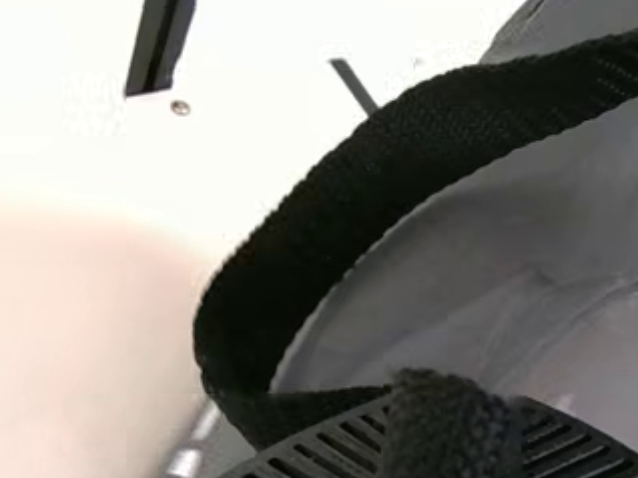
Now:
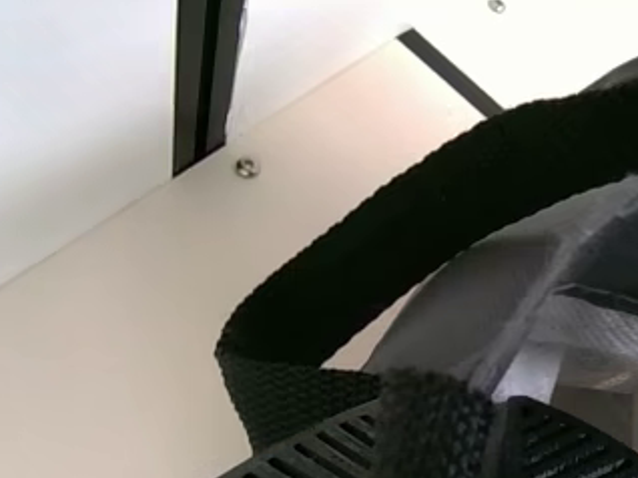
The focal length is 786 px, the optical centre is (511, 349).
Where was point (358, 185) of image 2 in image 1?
[261, 145]
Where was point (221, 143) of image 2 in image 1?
[167, 86]
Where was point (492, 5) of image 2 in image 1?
[411, 61]
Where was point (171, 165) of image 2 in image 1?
[124, 88]
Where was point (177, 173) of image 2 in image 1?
[128, 96]
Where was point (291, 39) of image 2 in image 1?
[237, 27]
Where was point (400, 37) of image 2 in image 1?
[332, 61]
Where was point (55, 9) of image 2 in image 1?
out of view
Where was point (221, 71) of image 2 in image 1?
[177, 29]
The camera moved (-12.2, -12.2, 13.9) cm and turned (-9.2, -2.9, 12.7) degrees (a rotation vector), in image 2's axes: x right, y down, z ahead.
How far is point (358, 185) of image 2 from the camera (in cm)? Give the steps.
Match in image 1: (261, 145)
Lens distortion: small
Without the rotation = (261, 145) rotated by (9.2, 2.9, -12.7) degrees = (239, 68)
Disparity in x = 239 - 358 = -119 px
Pixels from centre = 239 - 511 = -272 px
Depth = (focal length · move right - pixels from centre · move ahead) / disparity = (786 · (-12.2) - (-272) · 13.9) / (-119) = (-9589.2 - (-3780.8)) / (-119) = -5808.4 / (-119) = 48.8 cm
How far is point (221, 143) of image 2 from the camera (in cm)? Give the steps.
Match in image 1: (167, 86)
Lens distortion: small
Without the rotation = (167, 86) rotated by (9.2, 2.9, -12.7) degrees = (129, 29)
Disparity in y = 29 - 143 = -114 px
Pixels from centre = 29 - 349 = -320 px
Depth = (focal length · move down - pixels from centre · move ahead) / disparity = (786 · (-12.2) - (-320) · 13.9) / (-114) = (-9589.2 - (-4448)) / (-114) = -5141.2 / (-114) = 45.1 cm
